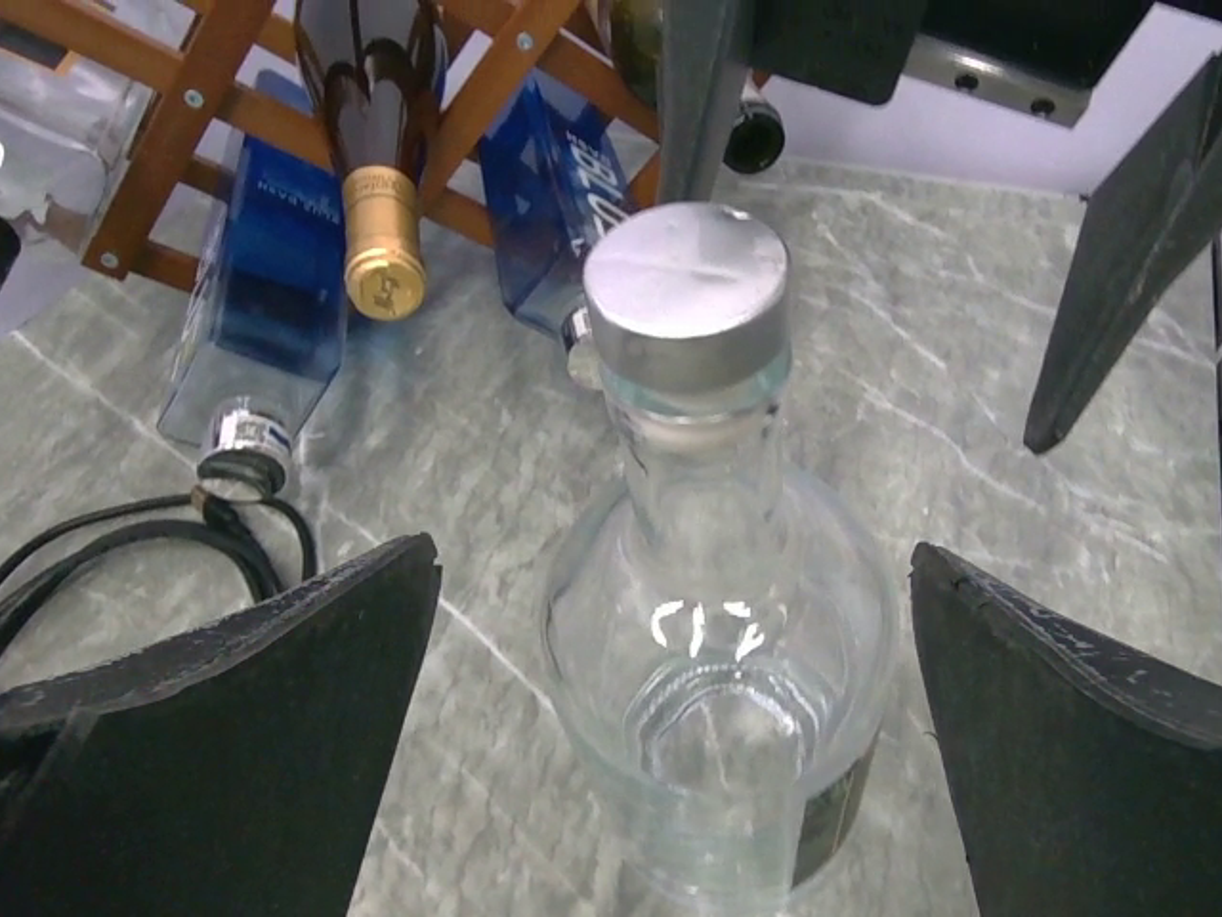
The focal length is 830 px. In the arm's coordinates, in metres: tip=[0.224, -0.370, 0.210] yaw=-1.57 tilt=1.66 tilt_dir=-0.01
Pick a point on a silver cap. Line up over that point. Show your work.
Silver cap: at (686, 268)
Spot straight below the gripper: (688, 675)
Error right in the image ~ 0.006 m
Error up in the image ~ 0.019 m
Image right, in the arm's axes = (cos(yaw), sin(yaw)) = (cos(-1.57), sin(-1.57)) = (0.001, -1.000)
Image up, in the arm's axes = (-sin(yaw), cos(yaw)) = (1.000, 0.001)
Move = error right * image right + error up * image up = 0.006 * (0.001, -1.000) + 0.019 * (1.000, 0.001) = (0.019, -0.006) m
Goal = tip + move = (0.224, -0.370) + (0.019, -0.006) = (0.243, -0.376) m
Distance to move = sqrt(0.019**2 + (-0.006)**2) = 0.01992 m
Lined up to begin with (within 0.02 m)? 0.01992 < 0.02, so yes
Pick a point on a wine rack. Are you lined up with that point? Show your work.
Wine rack: at (119, 249)
Spot straight below the gripper: (688, 675)
Error right in the image ~ -0.300 m
Error up in the image ~ 0.275 m
Image right, in the arm's axes = (cos(yaw), sin(yaw)) = (cos(-1.57), sin(-1.57)) = (0.001, -1.000)
Image up, in the arm's axes = (-sin(yaw), cos(yaw)) = (1.000, 0.001)
Move = error right * image right + error up * image up = -0.300 * (0.001, -1.000) + 0.275 * (1.000, 0.001) = (0.275, 0.300) m
Goal = tip + move = (0.224, -0.370) + (0.275, 0.300) = (0.499, -0.070) m
Distance to move = sqrt(0.275**2 + 0.300**2) = 0.407 m
Lined up (within 0.02 m)? 0.407 >= 0.02, so no
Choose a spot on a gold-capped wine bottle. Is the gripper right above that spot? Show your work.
Gold-capped wine bottle: at (371, 52)
Spot straight below the gripper: (688, 675)
Error right in the image ~ -0.156 m
Error up in the image ~ 0.320 m
Image right, in the arm's axes = (cos(yaw), sin(yaw)) = (cos(-1.57), sin(-1.57)) = (0.001, -1.000)
Image up, in the arm's axes = (-sin(yaw), cos(yaw)) = (1.000, 0.001)
Move = error right * image right + error up * image up = -0.156 * (0.001, -1.000) + 0.320 * (1.000, 0.001) = (0.320, 0.156) m
Goal = tip + move = (0.224, -0.370) + (0.320, 0.156) = (0.544, -0.214) m
Distance to move = sqrt(0.320**2 + 0.156**2) = 0.356 m
Lined up (within 0.02 m)? 0.356 >= 0.02, so no
